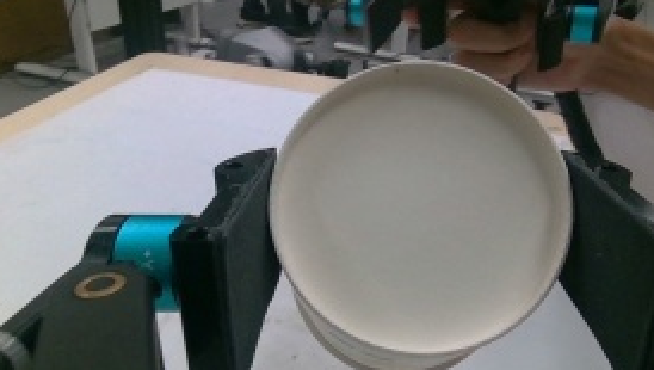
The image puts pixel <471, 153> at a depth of 9 centimeters.
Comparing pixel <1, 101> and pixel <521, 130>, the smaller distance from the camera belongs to pixel <521, 130>.
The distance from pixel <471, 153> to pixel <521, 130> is 1 centimeter.
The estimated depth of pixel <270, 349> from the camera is 29 centimeters.
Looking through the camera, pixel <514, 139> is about 9 centimeters away.
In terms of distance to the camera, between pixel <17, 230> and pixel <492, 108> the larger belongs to pixel <17, 230>.
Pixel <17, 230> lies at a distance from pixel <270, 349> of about 21 centimeters.
